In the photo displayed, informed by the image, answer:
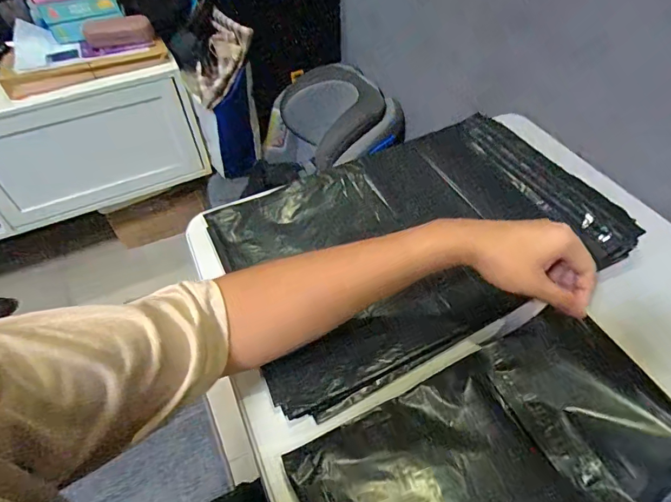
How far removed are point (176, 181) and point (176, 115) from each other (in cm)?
22.2

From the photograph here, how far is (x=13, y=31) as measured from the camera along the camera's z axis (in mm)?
1262

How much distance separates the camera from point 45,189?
118.0 cm

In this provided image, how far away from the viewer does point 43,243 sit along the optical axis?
1.468 m

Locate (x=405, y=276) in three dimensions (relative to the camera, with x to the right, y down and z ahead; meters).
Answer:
(0.067, 0.025, 0.402)

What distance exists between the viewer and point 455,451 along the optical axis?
369mm

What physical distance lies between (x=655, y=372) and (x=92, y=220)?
160.9 centimetres

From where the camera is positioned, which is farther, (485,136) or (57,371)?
(485,136)

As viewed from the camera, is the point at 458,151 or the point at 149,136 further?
the point at 149,136

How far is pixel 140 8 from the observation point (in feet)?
3.946

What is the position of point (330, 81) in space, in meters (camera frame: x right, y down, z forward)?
(-0.015, -0.501, 1.237)

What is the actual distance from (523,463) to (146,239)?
149.5cm

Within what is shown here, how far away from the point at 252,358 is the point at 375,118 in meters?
0.844

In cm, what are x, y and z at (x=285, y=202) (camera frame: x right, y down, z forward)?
(-6.8, -6.8, 58.2)

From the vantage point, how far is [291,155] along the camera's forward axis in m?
1.390

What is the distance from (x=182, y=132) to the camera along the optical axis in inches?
48.70

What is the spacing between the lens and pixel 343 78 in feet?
4.143

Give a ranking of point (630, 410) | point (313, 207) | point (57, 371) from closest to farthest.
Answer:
point (57, 371)
point (630, 410)
point (313, 207)

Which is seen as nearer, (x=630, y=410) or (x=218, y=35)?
(x=630, y=410)

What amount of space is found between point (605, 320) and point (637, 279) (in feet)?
0.231

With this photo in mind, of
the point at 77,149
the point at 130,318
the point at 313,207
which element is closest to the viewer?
the point at 130,318

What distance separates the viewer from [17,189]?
1.154 m

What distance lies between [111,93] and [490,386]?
44.51 inches
